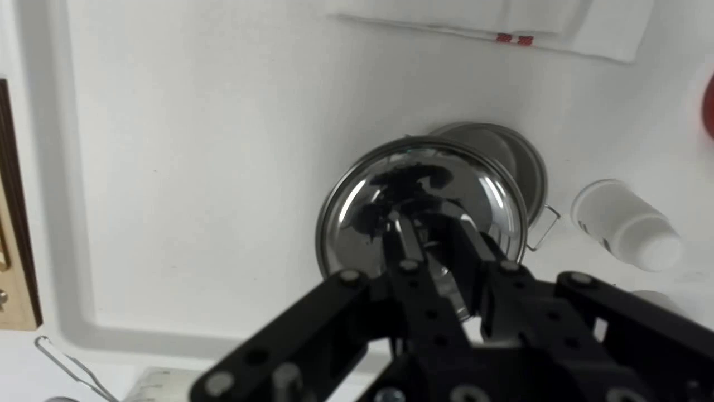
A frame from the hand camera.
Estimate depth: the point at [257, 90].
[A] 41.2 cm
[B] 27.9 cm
B
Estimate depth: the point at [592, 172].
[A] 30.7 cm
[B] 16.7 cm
A
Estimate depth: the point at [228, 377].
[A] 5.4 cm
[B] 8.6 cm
B
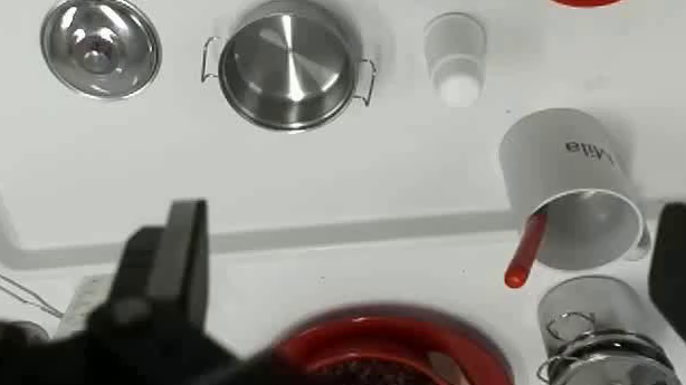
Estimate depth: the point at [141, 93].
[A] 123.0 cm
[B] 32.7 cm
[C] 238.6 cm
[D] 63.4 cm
D
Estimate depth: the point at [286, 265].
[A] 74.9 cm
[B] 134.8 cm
A
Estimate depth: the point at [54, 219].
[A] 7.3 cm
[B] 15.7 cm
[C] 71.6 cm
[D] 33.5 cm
C
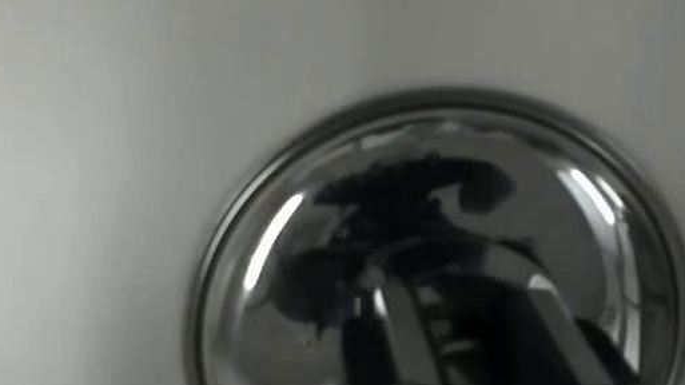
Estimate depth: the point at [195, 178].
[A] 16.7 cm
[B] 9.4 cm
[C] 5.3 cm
A
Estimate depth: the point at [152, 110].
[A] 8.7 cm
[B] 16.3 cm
B
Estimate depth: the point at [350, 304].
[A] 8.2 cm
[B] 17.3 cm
B
